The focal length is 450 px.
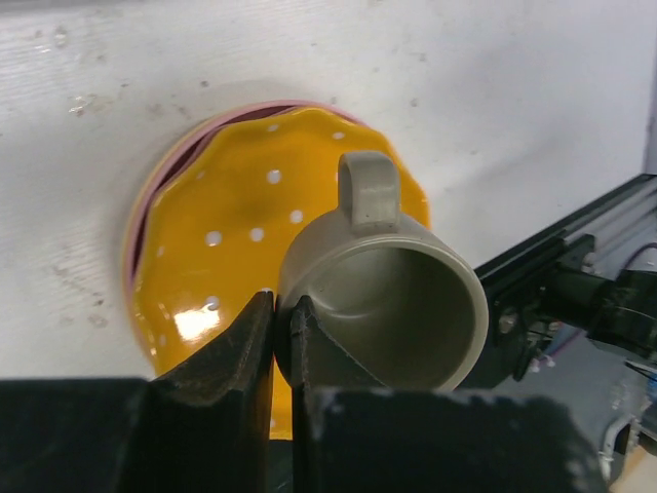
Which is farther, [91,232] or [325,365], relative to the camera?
[91,232]

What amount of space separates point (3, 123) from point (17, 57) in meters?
0.033

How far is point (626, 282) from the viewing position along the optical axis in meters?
0.449

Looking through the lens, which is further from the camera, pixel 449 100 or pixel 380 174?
pixel 449 100

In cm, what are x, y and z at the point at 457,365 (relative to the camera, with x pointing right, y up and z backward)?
(4.1, -3.8, -14.6)

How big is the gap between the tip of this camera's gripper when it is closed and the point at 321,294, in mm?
27

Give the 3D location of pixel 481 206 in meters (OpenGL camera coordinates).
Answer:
(0.148, 0.038, -0.440)

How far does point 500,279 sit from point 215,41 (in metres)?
0.372

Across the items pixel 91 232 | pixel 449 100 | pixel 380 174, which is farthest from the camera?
pixel 449 100

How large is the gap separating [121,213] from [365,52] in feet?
0.657

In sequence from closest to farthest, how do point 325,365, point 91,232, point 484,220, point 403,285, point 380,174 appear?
point 325,365
point 380,174
point 403,285
point 91,232
point 484,220

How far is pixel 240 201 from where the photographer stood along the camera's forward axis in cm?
24.3

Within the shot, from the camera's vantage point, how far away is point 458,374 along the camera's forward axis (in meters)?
0.146

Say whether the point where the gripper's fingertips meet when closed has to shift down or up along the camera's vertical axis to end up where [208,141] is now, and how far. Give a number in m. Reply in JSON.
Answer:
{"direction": "up", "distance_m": 0.071}

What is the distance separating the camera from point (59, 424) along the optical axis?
0.030m

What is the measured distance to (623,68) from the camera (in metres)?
0.530

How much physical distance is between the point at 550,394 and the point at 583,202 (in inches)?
10.63

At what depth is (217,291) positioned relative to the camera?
244 millimetres

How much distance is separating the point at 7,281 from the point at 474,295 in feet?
0.756

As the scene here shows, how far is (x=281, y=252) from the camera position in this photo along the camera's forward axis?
0.262m

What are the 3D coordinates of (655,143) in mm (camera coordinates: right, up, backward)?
(464, 147, -658)

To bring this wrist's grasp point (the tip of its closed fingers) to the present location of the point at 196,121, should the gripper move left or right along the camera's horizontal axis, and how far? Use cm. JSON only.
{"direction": "left", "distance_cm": 6.4}

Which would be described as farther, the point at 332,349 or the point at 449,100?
the point at 449,100

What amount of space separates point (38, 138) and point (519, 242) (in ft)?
1.489

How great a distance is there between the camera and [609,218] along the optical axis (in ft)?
1.971

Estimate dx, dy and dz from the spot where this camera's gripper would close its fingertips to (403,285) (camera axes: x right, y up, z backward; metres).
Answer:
(0.043, 0.004, -0.020)

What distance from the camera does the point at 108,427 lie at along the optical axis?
1.21 inches
